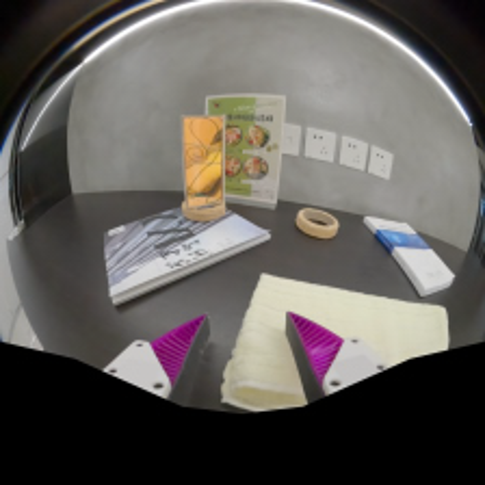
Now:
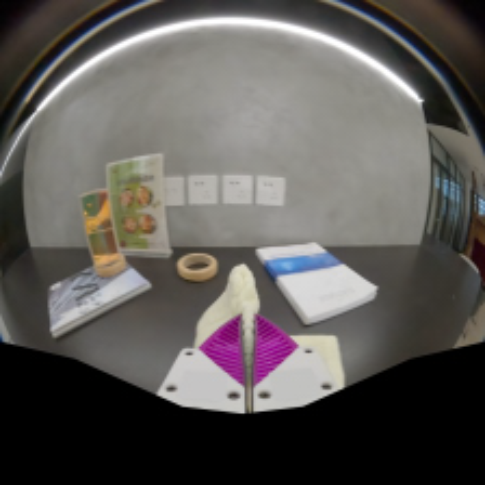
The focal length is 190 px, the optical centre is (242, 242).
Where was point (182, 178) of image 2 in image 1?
[300, 128]
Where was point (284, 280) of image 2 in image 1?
[401, 252]
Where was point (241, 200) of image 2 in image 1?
[355, 164]
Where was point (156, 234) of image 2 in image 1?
[265, 181]
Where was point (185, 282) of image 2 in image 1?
[304, 237]
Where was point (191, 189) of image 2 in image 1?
[309, 141]
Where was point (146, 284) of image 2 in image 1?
[264, 234]
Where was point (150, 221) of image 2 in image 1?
[260, 166]
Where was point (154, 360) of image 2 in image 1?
hidden
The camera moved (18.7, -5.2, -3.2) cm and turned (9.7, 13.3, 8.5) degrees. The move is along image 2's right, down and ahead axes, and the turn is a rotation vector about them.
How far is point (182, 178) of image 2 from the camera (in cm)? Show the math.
Same point in image 1: (300, 128)
Lens distortion: too large to triangulate
Depth by eye ≈ 53.1 cm
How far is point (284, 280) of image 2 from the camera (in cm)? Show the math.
Same point in image 1: (401, 252)
Lens distortion: too large to triangulate
Depth by eye ≈ 42.3 cm
